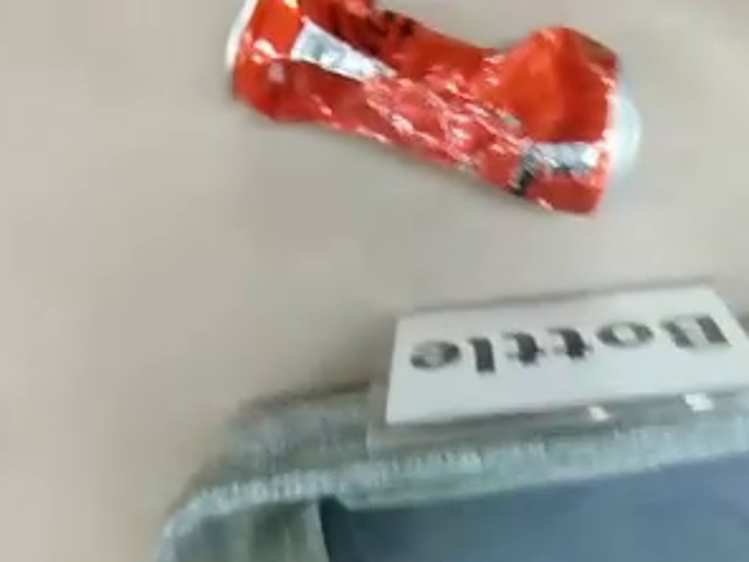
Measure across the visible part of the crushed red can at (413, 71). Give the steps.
Real size ≈ 12.6 cm
Edge pixels: (241, 17), (637, 143)
Size in the image = √((637 - 241)² + (143 - 17)²) = 416 px
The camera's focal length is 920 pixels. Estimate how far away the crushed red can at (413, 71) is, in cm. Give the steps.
Depth = focal length × real size / size in the image = 920 × 12.6 / 416 = 27.9 cm
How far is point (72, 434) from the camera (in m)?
0.33
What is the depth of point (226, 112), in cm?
31.7
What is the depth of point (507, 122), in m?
0.27
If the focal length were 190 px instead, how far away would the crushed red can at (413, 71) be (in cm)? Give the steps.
Depth = focal length × real size / size in the image = 190 × 12.6 / 416 = 5.8 cm
